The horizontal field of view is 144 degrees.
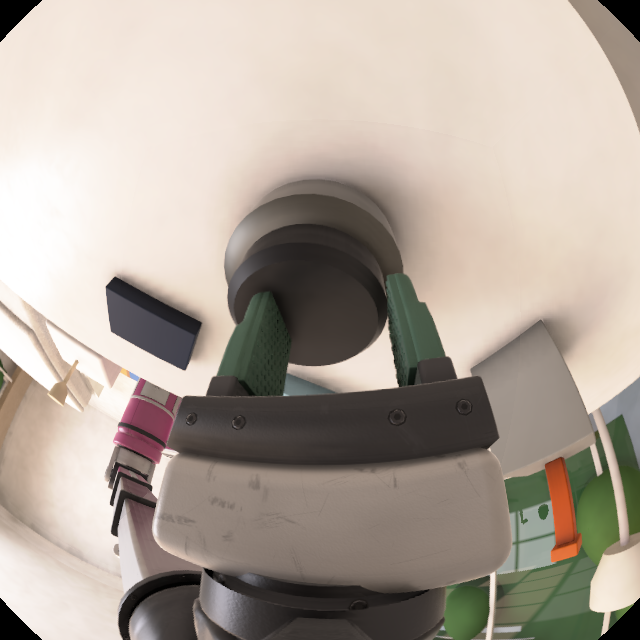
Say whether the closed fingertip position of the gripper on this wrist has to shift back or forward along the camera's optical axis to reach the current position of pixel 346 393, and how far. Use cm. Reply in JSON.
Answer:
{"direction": "back", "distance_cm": 6.4}

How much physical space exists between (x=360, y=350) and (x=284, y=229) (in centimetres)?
8.2

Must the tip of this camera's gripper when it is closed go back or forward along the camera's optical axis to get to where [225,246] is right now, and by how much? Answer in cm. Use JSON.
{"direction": "forward", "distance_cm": 5.8}

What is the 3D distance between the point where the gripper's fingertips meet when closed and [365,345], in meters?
0.032

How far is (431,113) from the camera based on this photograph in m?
0.108

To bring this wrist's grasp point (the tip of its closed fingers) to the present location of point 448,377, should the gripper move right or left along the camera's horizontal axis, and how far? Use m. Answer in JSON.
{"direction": "right", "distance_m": 0.031}

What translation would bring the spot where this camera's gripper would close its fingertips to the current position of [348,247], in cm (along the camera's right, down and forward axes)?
(0.6, -3.0, -1.3)

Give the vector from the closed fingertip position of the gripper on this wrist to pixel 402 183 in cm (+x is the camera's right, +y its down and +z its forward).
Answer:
(4.7, -8.5, 1.4)

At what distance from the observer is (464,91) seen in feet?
0.303

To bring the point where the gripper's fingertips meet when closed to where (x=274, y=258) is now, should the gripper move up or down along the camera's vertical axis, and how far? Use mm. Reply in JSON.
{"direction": "up", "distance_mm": 24}

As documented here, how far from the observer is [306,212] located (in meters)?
0.125

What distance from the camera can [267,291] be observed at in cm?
12.5

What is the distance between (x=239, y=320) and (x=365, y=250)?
0.263 ft

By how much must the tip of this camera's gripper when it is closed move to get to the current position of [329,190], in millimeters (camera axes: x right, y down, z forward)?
(-2, -69, 0)

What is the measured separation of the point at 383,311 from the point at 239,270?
3.06 inches

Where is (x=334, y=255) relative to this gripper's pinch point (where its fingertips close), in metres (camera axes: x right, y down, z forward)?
(-0.001, -0.025, -0.019)

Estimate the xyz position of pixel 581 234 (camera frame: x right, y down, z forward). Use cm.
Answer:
(23.9, -7.8, 13.5)

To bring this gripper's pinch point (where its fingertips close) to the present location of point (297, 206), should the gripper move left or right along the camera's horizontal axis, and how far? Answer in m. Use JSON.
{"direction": "left", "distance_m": 0.019}

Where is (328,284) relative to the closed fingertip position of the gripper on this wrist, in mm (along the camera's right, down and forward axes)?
(-3, -12, -12)

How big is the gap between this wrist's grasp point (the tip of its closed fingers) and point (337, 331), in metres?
0.015
